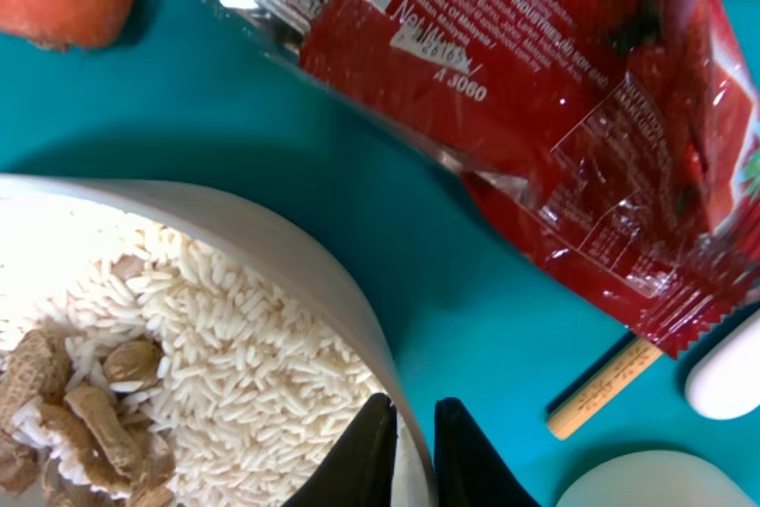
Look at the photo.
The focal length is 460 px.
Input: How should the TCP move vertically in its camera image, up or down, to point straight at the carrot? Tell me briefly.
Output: In the picture, up.
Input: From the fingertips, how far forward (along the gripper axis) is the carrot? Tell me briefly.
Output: 1.0 centimeters or so.
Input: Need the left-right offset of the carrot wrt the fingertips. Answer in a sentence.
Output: That's 5.5 centimeters left.
